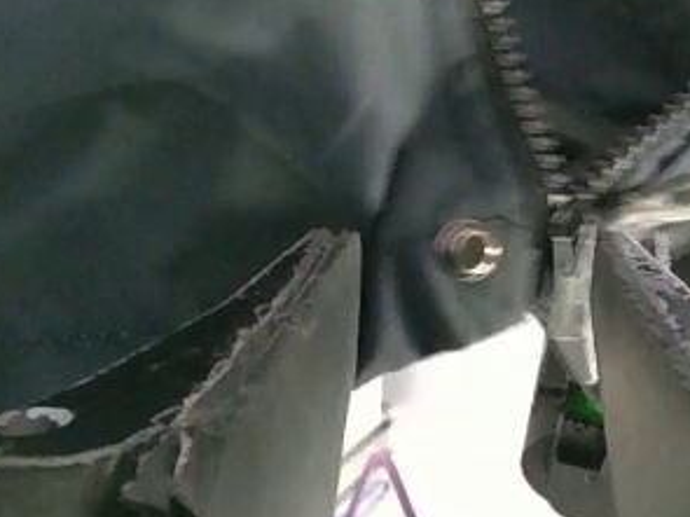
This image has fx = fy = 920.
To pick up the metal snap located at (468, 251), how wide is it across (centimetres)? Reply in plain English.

For the metal snap located at (468, 251), the width is 1.1 cm.

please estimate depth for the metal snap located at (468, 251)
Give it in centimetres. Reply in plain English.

The metal snap located at (468, 251) sits 14.9 cm from the camera.

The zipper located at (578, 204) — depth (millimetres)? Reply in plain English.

The depth of the zipper located at (578, 204) is 162 mm.

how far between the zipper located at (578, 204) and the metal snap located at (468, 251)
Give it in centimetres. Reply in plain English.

The distance from the zipper located at (578, 204) to the metal snap located at (468, 251) is 2.4 cm.

